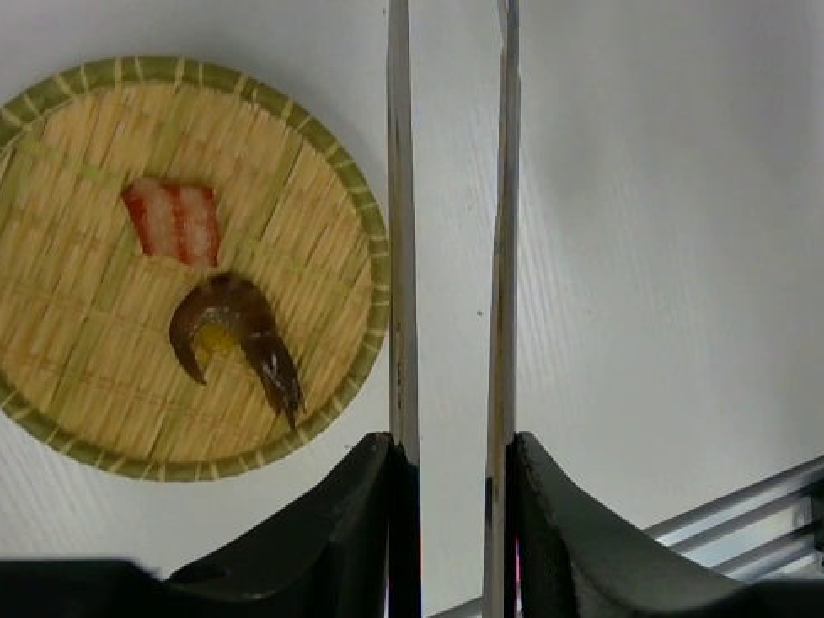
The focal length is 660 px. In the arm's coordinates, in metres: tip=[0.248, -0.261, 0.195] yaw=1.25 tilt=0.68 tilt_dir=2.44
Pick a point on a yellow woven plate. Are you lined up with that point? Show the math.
Yellow woven plate: pixel (56, 305)
Spot straight below the gripper: (349, 324)
Offset right in the picture ≈ -0.122 m
Offset up in the picture ≈ 0.015 m
Picture right, in the arm's axes = (cos(yaw), sin(yaw)) = (cos(1.25), sin(1.25)) = (0.315, 0.949)
Picture up, in the arm's axes = (-sin(yaw), cos(yaw)) = (-0.949, 0.315)
Move = offset right * picture right + offset up * picture up = -0.122 * (0.315, 0.949) + 0.015 * (-0.949, 0.315) = (-0.053, -0.111) m
Goal = tip + move = (0.248, -0.261) + (-0.053, -0.111) = (0.195, -0.372) m
Distance to move = sqrt((-0.053)^2 + (-0.111)^2) = 0.123 m
Lined up (within 0.02 m)? 0.123 >= 0.02, so no
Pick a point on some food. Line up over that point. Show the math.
Food: pixel (172, 216)
Spot straight below the gripper: (349, 324)
Offset right in the picture ≈ -0.071 m
Offset up in the picture ≈ 0.050 m
Picture right, in the arm's axes = (cos(yaw), sin(yaw)) = (cos(1.25), sin(1.25)) = (0.315, 0.949)
Picture up, in the arm's axes = (-sin(yaw), cos(yaw)) = (-0.949, 0.315)
Move = offset right * picture right + offset up * picture up = -0.071 * (0.315, 0.949) + 0.050 * (-0.949, 0.315) = (-0.070, -0.052) m
Goal = tip + move = (0.248, -0.261) + (-0.070, -0.052) = (0.178, -0.313) m
Distance to move = sqrt((-0.070)^2 + (-0.052)^2) = 0.087 m
Lined up before moving (within 0.02 m)? 0.087 >= 0.02, so no
